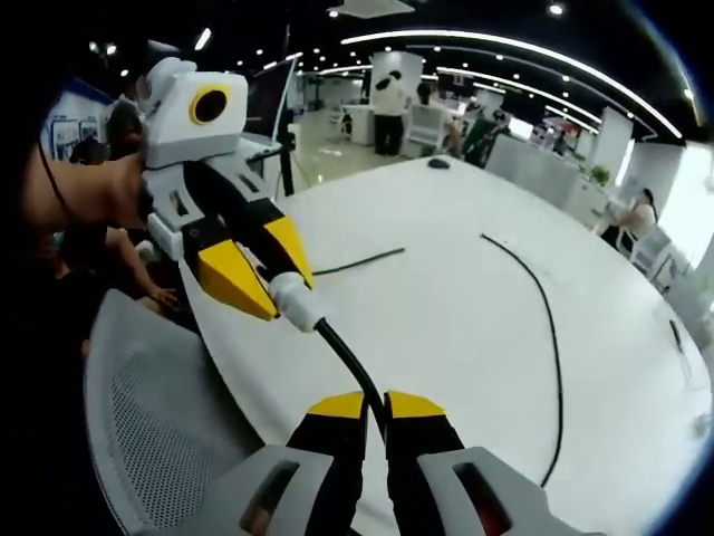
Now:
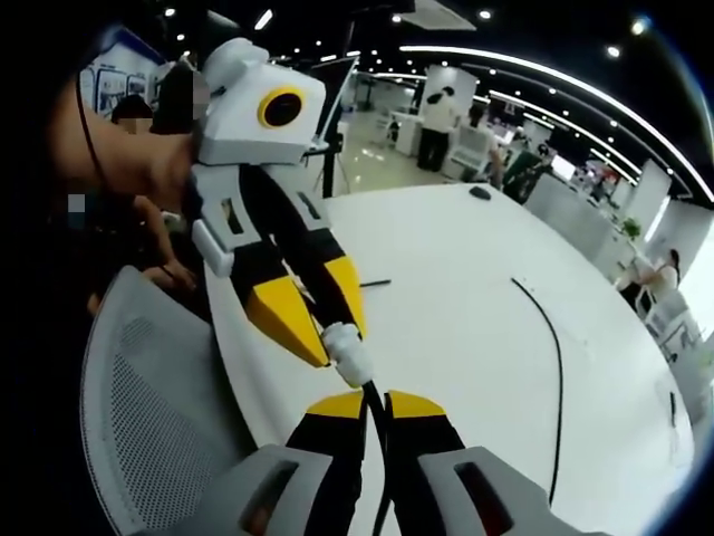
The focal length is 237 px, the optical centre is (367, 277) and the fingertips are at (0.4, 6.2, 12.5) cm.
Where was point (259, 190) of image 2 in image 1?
[202, 180]
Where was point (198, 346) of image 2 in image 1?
[191, 356]
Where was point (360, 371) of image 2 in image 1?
[307, 311]
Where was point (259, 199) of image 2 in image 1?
[203, 187]
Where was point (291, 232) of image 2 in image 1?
[234, 207]
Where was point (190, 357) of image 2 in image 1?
[186, 368]
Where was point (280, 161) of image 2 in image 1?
[218, 152]
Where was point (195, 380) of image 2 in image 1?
[195, 389]
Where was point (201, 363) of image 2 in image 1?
[197, 372]
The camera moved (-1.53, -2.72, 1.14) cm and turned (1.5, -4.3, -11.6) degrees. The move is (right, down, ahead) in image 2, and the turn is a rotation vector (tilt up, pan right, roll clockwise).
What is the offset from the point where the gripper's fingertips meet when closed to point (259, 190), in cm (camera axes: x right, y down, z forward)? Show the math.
Match in image 1: (202, 180)
Lens distortion: too large to triangulate
Estimated depth ≈ 13.1 cm
Right of the camera ≈ -6.8 cm
Down from the camera ≈ -5.5 cm
From the fingertips = (right, down, depth) − fingertips = (-6.8, -5.5, 13.1) − (0.4, 6.2, 12.5) = (-7.2, -11.7, 0.6) cm
Is that point where the fingertips would close? no
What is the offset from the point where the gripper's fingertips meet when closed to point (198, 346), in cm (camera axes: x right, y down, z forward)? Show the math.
Match in image 1: (191, 356)
Lens distortion: too large to triangulate
Estimated depth ≈ 24.5 cm
Right of the camera ≈ -22.5 cm
Down from the camera ≈ 9.1 cm
From the fingertips = (right, down, depth) − fingertips = (-22.5, 9.1, 24.5) − (0.4, 6.2, 12.5) = (-22.9, 2.9, 12.0) cm
Is that point where the fingertips would close? no
